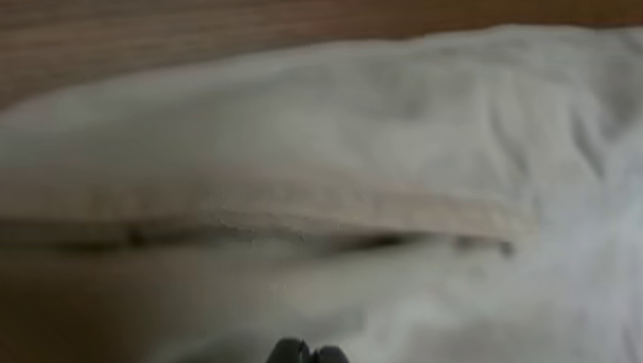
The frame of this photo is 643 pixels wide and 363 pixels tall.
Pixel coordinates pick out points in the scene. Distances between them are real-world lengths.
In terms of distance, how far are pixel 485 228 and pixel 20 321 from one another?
142 millimetres

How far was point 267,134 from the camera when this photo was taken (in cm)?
17.4

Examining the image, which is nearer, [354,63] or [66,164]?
[66,164]

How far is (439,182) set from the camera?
0.192 metres

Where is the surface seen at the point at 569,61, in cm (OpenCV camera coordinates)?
(9.5, -4.6, 22.0)

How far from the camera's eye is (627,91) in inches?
8.85

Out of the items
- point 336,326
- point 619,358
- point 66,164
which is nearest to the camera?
point 66,164

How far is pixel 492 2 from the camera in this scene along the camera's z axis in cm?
21.8

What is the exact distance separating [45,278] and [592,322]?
0.180 metres

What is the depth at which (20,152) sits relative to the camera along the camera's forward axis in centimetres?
15.0

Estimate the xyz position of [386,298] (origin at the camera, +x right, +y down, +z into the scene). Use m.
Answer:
(0.020, 0.036, 0.181)

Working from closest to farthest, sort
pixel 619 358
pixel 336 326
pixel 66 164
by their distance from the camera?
pixel 66 164, pixel 336 326, pixel 619 358

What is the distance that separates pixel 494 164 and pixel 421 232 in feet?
0.122

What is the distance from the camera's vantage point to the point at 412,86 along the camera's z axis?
196mm

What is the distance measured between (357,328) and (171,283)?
0.188 ft

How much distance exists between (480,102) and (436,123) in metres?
0.020

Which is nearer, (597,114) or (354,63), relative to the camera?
(354,63)

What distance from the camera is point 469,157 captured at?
0.197m

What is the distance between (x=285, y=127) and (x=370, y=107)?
0.100 feet

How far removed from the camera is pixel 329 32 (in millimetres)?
190

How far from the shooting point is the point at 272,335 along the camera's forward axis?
0.552 ft

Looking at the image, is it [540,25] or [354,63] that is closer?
[354,63]

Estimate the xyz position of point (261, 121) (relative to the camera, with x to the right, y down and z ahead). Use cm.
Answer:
(-1.8, -1.8, 17.4)
